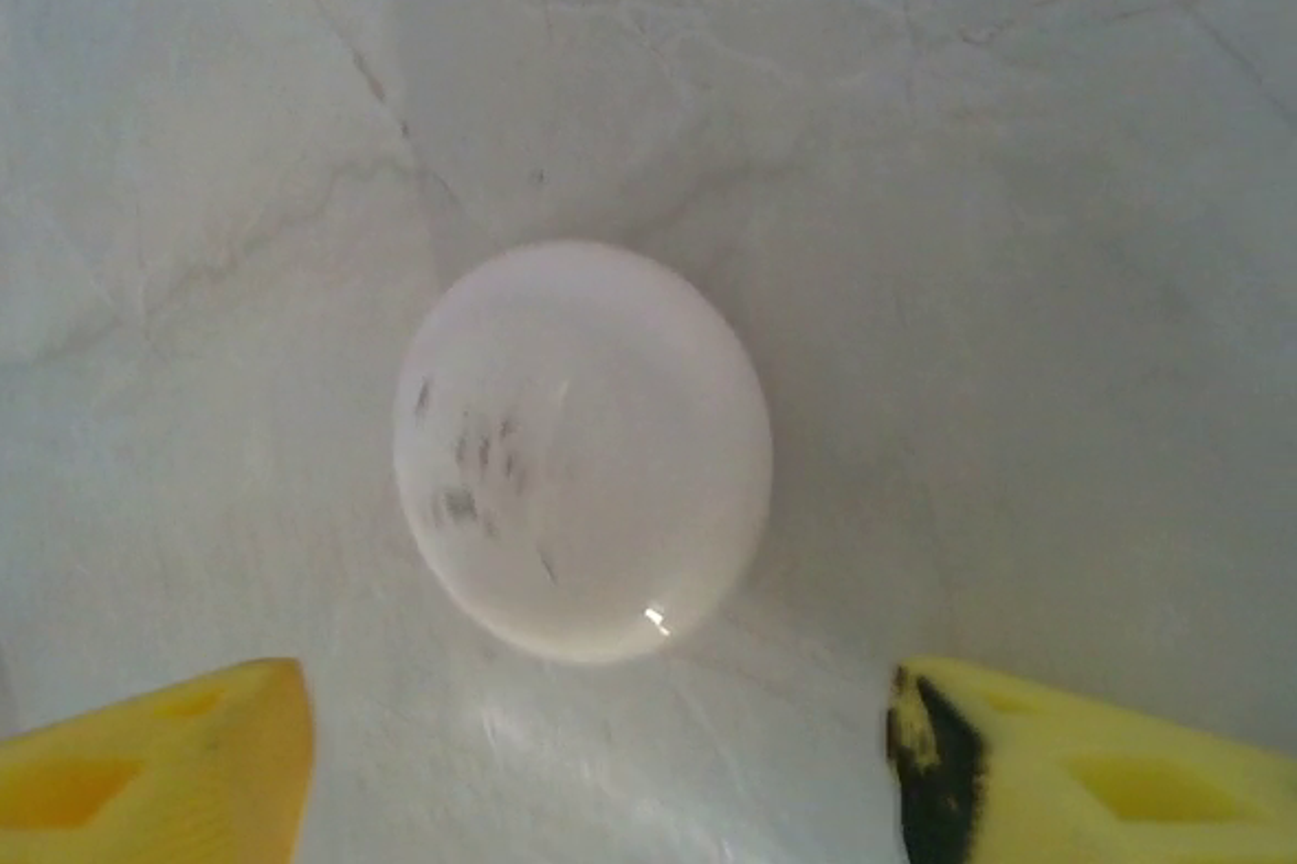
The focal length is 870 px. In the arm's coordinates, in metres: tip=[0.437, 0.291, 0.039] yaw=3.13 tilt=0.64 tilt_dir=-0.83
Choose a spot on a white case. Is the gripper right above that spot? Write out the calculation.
White case: at (581, 445)
Spot straight below the gripper: (671, 648)
Error right in the image ~ -0.001 m
Error up in the image ~ 0.028 m
Image right, in the arm's axes = (cos(yaw), sin(yaw)) = (cos(3.13), sin(3.13)) = (-1.000, 0.012)
Image up, in the arm's axes = (-sin(yaw), cos(yaw)) = (-0.012, -1.000)
Move = error right * image right + error up * image up = -0.001 * (-1.000, 0.012) + 0.028 * (-0.012, -1.000) = (0.001, -0.028) m
Goal = tip + move = (0.437, 0.291) + (0.001, -0.028) = (0.438, 0.263) m
Length of the move = sqrt(0.001**2 + (-0.028)**2) = 0.028 m
Lined up (within 0.02 m)? 0.028 >= 0.02, so no
